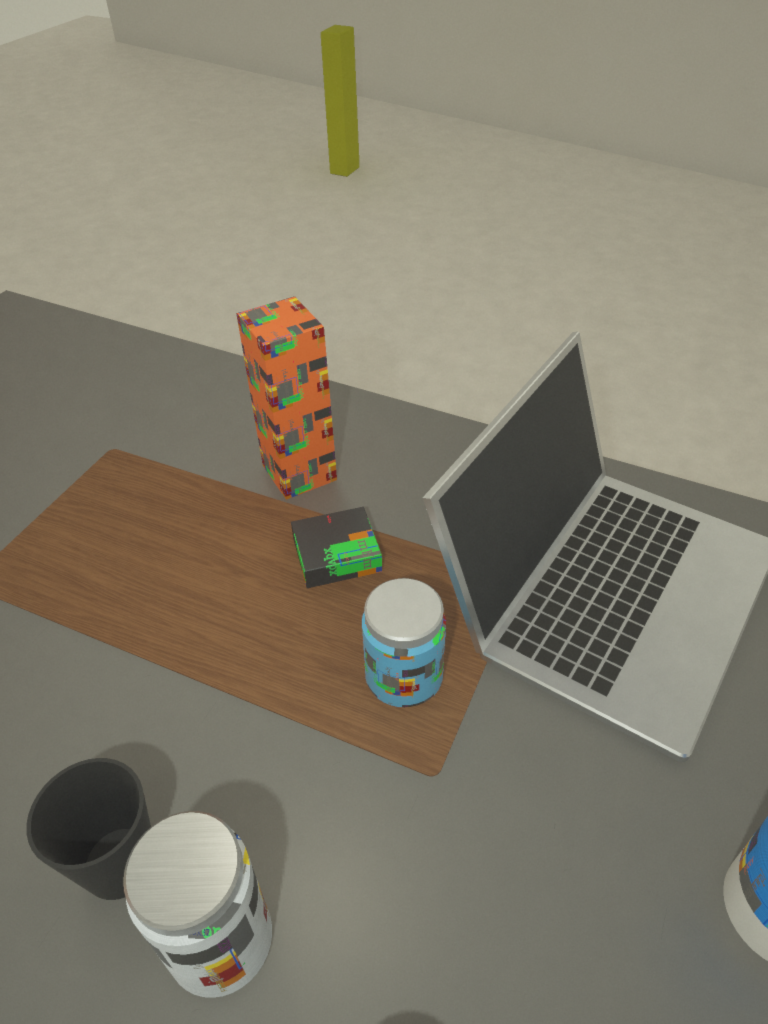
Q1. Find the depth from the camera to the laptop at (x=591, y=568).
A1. approximately 81.5 centimetres

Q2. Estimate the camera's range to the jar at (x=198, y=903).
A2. approximately 46.6 centimetres

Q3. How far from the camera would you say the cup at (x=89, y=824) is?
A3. approximately 61.8 centimetres

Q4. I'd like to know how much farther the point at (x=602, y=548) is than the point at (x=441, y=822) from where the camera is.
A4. approximately 19.3 centimetres

